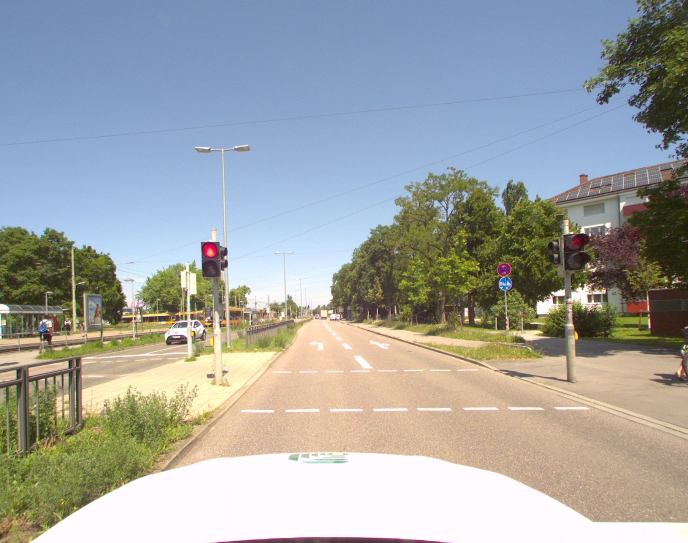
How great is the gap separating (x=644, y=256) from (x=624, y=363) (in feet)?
25.4

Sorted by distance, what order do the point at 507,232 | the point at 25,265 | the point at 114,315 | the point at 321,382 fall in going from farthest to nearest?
the point at 114,315
the point at 25,265
the point at 507,232
the point at 321,382

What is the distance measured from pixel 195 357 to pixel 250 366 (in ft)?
10.3

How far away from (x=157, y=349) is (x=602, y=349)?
1981cm

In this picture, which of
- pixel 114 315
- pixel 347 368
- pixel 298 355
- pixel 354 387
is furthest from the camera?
pixel 114 315

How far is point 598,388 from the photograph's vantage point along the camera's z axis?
281 inches

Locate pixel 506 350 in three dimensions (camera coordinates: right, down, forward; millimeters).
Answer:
(5041, 2493, 11833)

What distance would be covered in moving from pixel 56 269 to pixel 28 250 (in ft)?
13.4

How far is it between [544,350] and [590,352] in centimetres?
132

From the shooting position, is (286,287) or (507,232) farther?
(286,287)

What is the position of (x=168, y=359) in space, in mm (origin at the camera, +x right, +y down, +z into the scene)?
(-6838, 3372, 13515)

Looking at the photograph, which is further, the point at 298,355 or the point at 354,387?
the point at 298,355

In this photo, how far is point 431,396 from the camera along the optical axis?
21.7 ft

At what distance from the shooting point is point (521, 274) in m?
28.4

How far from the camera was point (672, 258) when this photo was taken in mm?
14188

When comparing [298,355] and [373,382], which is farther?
[298,355]

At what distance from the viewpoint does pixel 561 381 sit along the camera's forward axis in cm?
792

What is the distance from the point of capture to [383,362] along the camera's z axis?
1140 centimetres

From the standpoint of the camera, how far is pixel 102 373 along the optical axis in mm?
10306

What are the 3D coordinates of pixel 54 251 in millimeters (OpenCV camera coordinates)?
(-43926, -3074, 52905)

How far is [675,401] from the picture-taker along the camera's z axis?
6.07m

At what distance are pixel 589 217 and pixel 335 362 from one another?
4762 cm

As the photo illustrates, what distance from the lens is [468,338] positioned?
18602 mm
